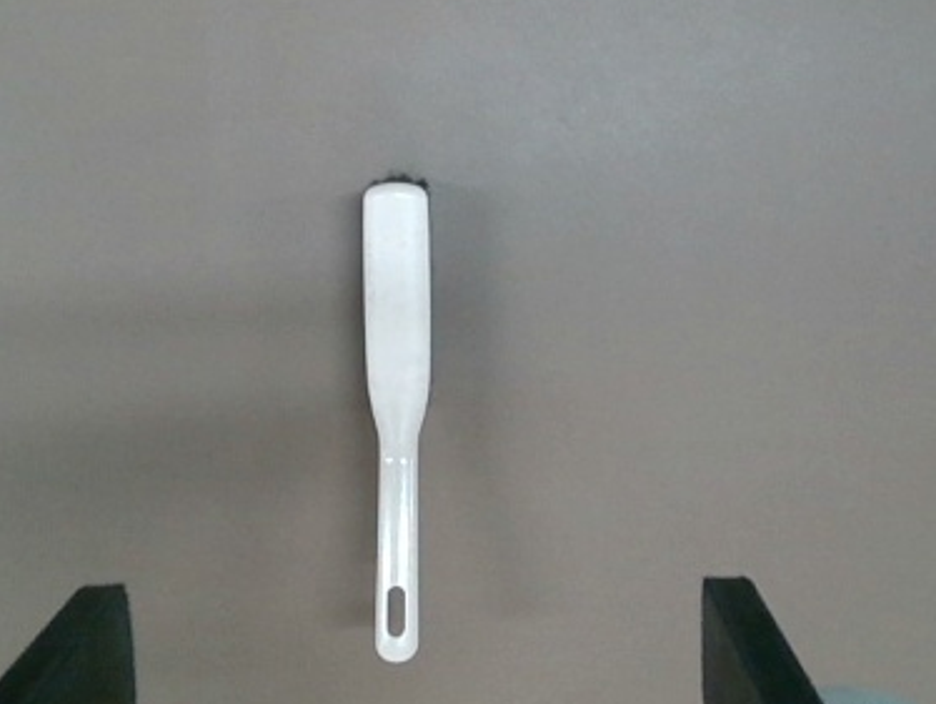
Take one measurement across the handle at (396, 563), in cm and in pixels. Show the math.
Real size ≈ 11.7 cm
Edge pixels: (396, 457), (396, 660)
Size in pixels = 660 - 457 = 203 px
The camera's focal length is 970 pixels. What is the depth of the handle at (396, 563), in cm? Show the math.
Depth = focal length · real size / size in pixels = 970 · 11.7 / 203 = 55.9 cm
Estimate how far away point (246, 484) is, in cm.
62.9
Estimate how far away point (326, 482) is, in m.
0.630
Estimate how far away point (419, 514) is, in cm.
63.3
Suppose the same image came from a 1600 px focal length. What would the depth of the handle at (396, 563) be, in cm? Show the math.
Depth = focal length · real size / size in pixels = 1600 · 11.7 / 203 = 92.2 cm
